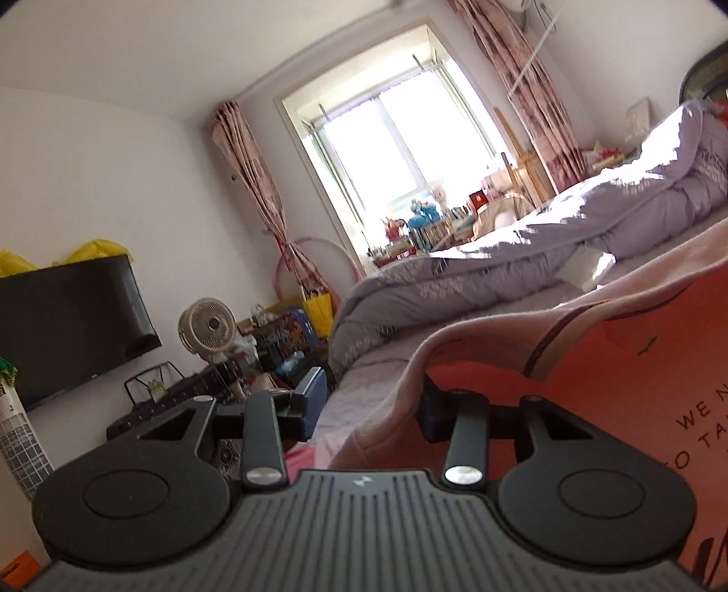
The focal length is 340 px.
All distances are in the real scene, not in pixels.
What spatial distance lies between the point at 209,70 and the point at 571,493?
290.5 centimetres

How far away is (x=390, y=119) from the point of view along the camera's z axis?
296.3 cm

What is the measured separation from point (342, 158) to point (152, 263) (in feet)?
7.096

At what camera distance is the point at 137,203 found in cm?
172.6

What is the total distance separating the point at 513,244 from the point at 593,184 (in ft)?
1.401

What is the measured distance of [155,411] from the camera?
44.52 inches

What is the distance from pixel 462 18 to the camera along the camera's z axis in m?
1.977

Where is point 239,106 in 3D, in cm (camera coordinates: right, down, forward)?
(-113.5, -170.6, 256.4)

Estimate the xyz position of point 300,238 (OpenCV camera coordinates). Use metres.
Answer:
(-0.531, -0.471, 2.708)

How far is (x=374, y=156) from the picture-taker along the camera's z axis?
3.140 meters

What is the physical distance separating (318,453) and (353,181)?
3.092 m

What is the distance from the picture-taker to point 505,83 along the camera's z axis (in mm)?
1979

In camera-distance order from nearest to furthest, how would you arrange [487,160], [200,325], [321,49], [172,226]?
1. [200,325]
2. [172,226]
3. [321,49]
4. [487,160]

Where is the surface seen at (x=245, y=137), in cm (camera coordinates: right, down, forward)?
(-100.7, -132.5, 250.2)

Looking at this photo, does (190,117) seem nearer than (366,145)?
Yes

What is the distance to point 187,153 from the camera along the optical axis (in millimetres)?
2352

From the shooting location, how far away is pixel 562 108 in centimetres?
184.6

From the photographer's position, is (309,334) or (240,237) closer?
(309,334)

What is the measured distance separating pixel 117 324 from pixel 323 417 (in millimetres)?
1178

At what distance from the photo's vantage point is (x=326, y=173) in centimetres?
292.6

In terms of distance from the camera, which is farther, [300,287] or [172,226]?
[300,287]

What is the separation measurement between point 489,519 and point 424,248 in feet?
10.087

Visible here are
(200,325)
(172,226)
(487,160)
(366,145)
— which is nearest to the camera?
(200,325)
